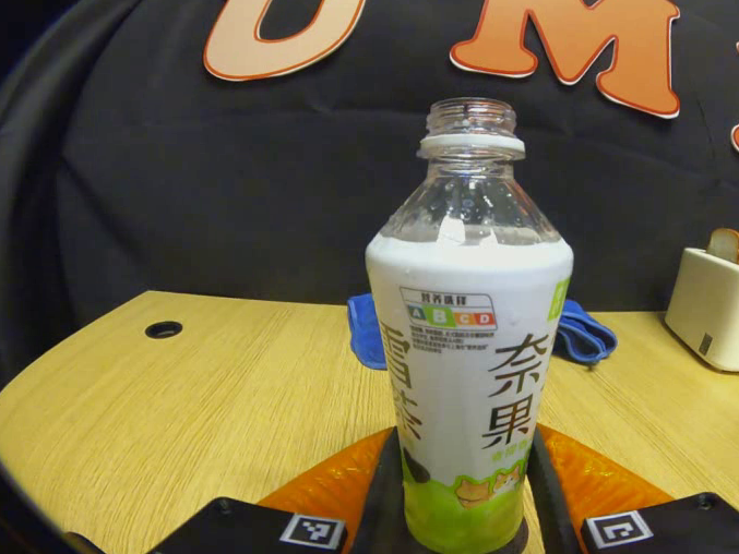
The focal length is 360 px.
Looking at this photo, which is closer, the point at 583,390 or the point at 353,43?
the point at 583,390

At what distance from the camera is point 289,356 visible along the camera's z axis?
36.7cm

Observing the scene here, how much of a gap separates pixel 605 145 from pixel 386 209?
319 mm

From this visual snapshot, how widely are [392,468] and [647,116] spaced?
0.56 metres

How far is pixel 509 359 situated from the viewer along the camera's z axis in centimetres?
7.6

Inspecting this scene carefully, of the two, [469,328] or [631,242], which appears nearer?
[469,328]

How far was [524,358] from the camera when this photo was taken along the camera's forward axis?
77 millimetres

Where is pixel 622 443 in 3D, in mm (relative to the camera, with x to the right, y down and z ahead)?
(189, 154, 191)

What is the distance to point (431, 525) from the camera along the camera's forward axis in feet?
0.36

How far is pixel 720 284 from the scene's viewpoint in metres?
0.28

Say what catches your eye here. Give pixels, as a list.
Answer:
- uncapped water bottle [467, 362]

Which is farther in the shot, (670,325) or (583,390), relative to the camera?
(670,325)

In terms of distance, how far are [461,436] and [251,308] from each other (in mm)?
454

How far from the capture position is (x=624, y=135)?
351mm

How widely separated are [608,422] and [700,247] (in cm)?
47.4

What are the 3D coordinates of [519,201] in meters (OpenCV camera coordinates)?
(0.037, -0.022, 0.081)

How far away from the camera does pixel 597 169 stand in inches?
14.97

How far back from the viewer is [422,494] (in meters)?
0.11
